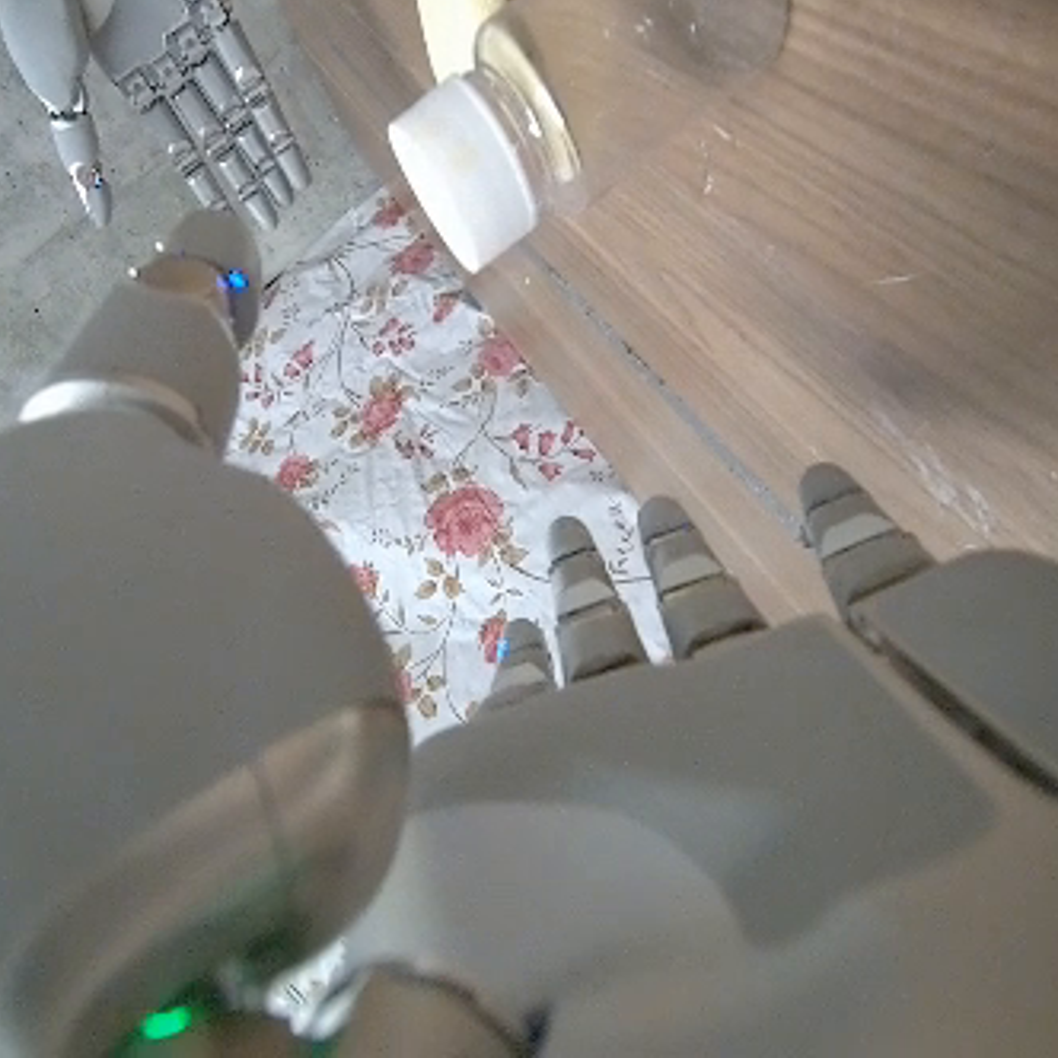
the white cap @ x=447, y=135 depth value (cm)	15
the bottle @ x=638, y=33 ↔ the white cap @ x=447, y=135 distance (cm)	5
